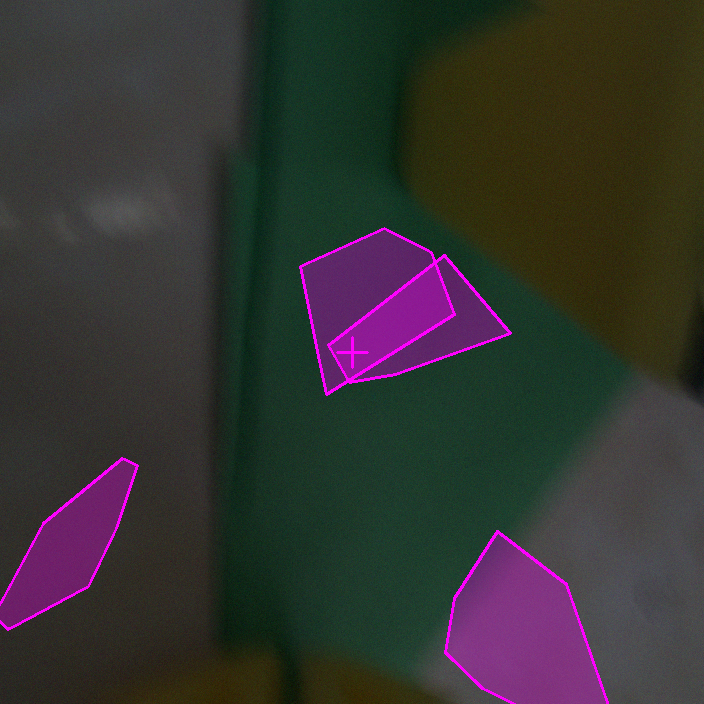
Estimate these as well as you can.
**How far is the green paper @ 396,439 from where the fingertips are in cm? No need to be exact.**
Approx. 3 cm.

